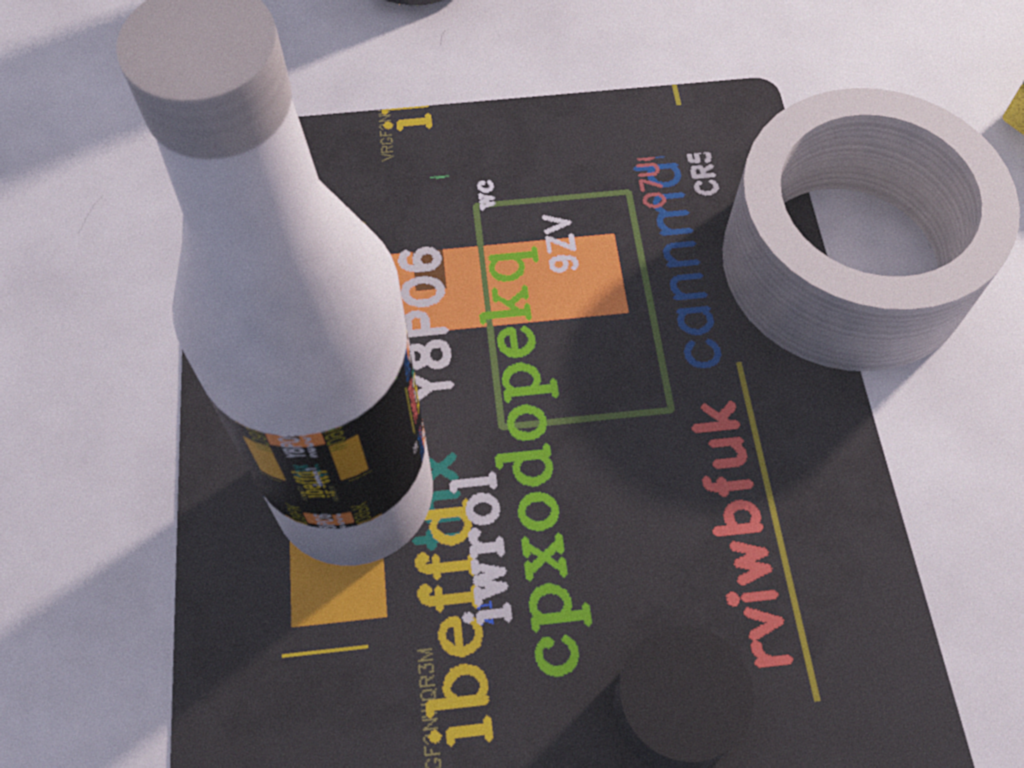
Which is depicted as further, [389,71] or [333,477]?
[389,71]

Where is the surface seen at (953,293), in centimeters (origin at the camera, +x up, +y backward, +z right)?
(3.3, -39.7, 16.0)

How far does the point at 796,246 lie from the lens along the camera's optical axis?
0.41m

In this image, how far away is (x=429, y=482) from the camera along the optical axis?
0.40 meters

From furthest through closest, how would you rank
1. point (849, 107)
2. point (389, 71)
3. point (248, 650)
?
point (389, 71), point (849, 107), point (248, 650)

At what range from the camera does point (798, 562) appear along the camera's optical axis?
401mm

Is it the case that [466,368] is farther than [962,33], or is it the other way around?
[962,33]

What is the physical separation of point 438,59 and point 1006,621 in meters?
0.34

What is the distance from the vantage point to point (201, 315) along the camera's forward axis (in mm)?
266

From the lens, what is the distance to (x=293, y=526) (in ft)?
1.23

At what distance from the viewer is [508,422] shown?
1.399 ft

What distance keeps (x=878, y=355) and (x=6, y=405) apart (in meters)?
0.34

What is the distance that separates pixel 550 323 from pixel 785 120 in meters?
0.12

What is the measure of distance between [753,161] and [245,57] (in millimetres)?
262

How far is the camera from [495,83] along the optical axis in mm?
505

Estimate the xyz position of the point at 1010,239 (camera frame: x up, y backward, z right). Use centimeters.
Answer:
(5.4, -40.8, 18.5)

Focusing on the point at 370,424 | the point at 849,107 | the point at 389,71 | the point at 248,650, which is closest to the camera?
the point at 370,424

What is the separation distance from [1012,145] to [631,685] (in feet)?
1.00

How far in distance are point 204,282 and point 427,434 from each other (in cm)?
17.7

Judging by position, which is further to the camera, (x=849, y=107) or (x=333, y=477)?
(x=849, y=107)

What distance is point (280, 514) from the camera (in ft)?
1.22

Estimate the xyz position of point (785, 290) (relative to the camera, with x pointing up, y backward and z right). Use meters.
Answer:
(0.035, -0.413, 0.103)

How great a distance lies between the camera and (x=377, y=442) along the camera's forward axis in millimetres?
321
